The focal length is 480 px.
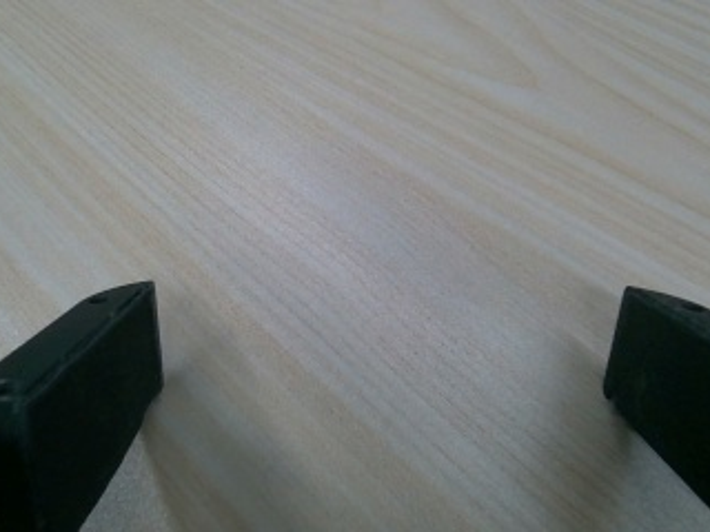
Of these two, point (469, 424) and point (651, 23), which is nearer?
point (469, 424)

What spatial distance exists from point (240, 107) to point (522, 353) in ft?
0.32

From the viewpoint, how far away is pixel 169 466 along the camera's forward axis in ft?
0.30

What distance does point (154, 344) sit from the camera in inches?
3.24

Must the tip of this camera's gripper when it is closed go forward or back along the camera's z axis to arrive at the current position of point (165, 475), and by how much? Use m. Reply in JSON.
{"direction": "back", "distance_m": 0.023}

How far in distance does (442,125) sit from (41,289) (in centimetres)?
10.8

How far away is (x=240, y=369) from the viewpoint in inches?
3.91

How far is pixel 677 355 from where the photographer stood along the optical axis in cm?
7.1

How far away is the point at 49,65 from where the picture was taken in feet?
0.45

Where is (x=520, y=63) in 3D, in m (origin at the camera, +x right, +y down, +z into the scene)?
(0.049, -0.060, 0.144)

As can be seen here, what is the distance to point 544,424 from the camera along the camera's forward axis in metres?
0.10

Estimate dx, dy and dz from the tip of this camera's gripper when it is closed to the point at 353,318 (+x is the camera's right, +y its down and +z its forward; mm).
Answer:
(-4, 5, -7)

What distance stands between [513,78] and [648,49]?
4.5 cm

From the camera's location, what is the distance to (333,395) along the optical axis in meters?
0.10

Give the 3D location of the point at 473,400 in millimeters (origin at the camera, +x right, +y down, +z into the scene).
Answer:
(24, 27, 98)

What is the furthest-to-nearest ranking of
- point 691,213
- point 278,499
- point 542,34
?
point 542,34
point 691,213
point 278,499

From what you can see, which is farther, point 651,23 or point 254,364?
point 651,23

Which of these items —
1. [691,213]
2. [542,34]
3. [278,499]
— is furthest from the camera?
[542,34]

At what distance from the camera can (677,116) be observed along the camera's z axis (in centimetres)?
13.7

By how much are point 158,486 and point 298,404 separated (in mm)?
30

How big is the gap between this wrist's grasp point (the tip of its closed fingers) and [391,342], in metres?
0.01

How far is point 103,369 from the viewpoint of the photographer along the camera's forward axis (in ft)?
0.20

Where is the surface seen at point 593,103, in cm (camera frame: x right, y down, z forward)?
(6.7, -4.6, 13.8)

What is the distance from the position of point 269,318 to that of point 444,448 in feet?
0.15

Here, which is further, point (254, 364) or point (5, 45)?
point (5, 45)

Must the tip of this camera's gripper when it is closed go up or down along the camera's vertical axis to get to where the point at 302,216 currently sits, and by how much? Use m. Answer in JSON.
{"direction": "up", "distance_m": 0.019}
